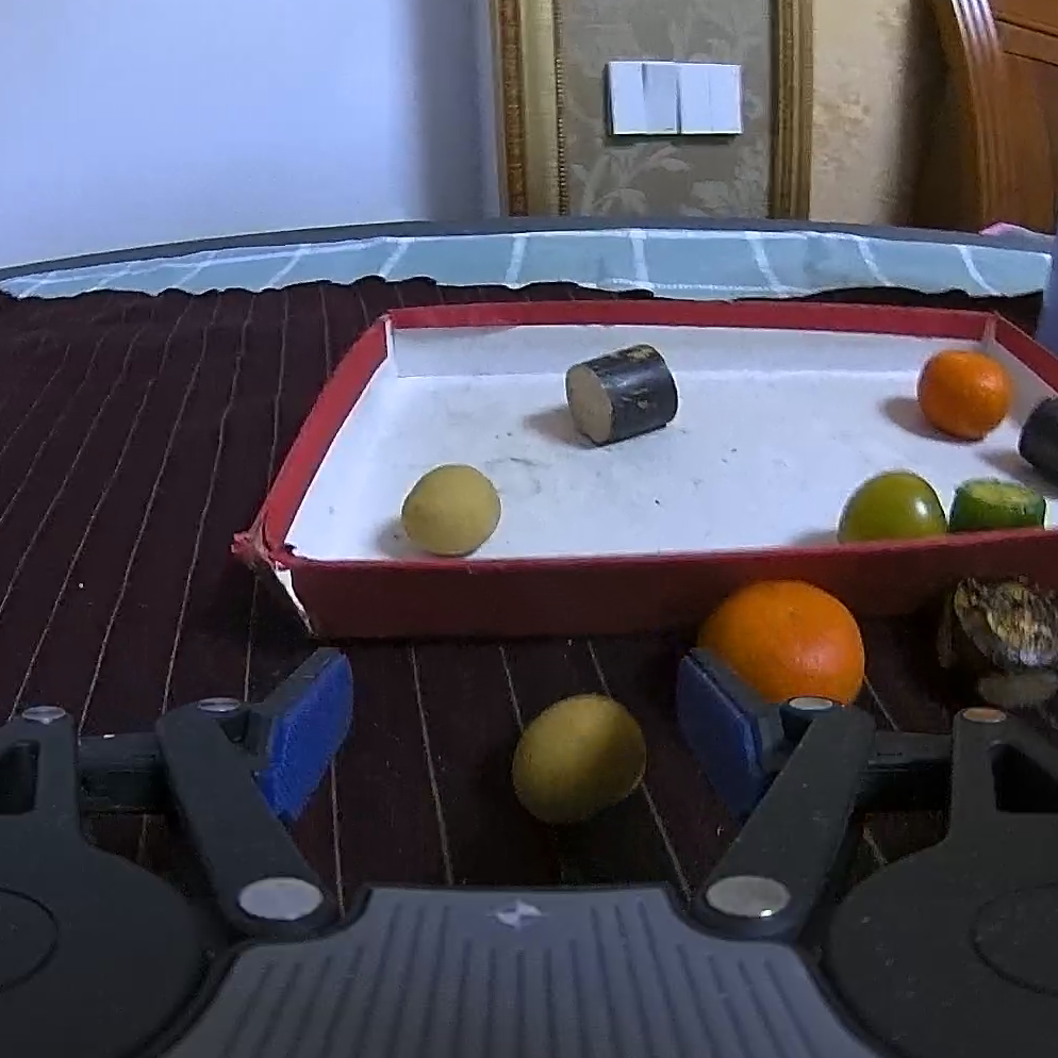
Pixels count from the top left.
Tallying items from right to left across the image, does the green fruit at pixel 898,501 get tallied before the round yellow fruit at pixel 449,511?
Answer:
yes
From the camera's view, a person staring at the round yellow fruit at pixel 449,511 hears 'look at the green fruit at pixel 898,501'. Which way do they turn, left or right?
Answer:
right
